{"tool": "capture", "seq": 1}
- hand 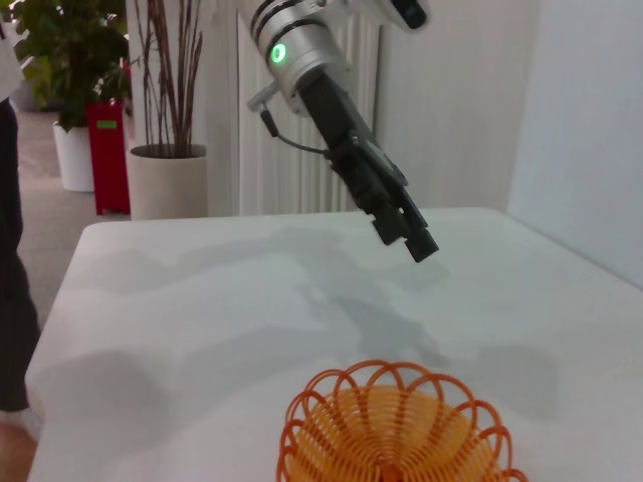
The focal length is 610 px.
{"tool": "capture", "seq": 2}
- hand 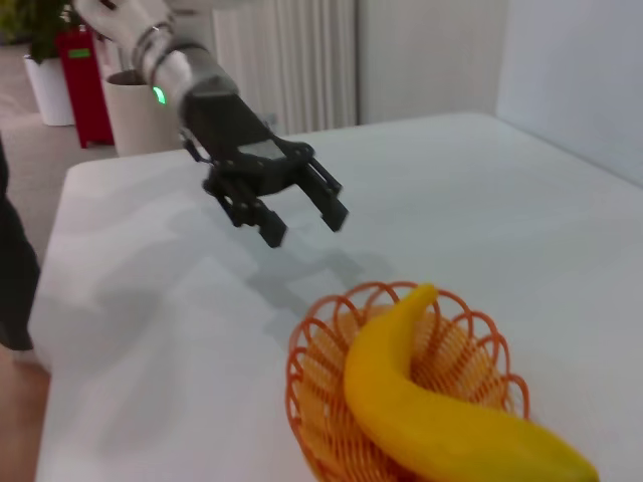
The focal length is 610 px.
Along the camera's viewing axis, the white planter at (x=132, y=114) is 217.2 centimetres out.
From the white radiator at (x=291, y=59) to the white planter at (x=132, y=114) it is 81.3 centimetres.
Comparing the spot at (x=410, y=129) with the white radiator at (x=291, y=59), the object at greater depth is the white radiator at (x=291, y=59).
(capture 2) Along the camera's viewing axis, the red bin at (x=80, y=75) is 277.8 centimetres out.
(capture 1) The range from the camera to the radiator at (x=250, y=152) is 165.6 centimetres.
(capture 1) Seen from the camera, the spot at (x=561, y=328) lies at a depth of 55.7 centimetres.
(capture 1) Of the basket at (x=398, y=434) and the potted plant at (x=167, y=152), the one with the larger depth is the potted plant.
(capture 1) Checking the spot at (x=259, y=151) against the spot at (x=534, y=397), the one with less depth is the spot at (x=534, y=397).
